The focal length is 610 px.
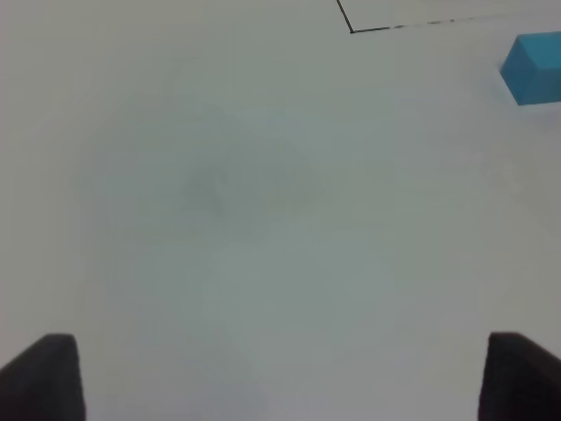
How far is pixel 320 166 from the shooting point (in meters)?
0.44

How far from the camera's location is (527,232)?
1.400 ft

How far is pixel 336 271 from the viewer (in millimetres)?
392

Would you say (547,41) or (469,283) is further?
(547,41)

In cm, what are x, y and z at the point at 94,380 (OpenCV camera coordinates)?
(-3.0, 2.7, 9.8)

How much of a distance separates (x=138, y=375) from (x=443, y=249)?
0.21m

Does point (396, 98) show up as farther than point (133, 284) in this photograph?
Yes

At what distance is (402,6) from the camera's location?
56.5cm

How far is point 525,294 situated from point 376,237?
100mm

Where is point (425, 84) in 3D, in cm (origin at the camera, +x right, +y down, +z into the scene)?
(12.0, -10.4, 50.7)

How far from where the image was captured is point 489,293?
1.291 ft

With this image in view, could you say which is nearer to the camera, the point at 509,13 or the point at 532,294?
the point at 532,294

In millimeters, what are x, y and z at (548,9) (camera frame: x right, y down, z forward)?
(253, -190, 583)

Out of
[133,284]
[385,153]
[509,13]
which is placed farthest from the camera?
[509,13]

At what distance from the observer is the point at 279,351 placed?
35.7 cm

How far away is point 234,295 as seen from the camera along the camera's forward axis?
37.6 centimetres

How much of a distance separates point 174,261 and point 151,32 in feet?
0.74

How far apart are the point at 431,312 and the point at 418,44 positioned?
10.25 inches

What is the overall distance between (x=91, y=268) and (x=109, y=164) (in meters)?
0.08

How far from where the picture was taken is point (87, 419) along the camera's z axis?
0.09 meters

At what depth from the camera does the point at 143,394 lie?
0.33m

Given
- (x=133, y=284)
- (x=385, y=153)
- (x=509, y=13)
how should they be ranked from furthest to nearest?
(x=509, y=13) > (x=385, y=153) > (x=133, y=284)

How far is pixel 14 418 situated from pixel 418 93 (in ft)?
1.50
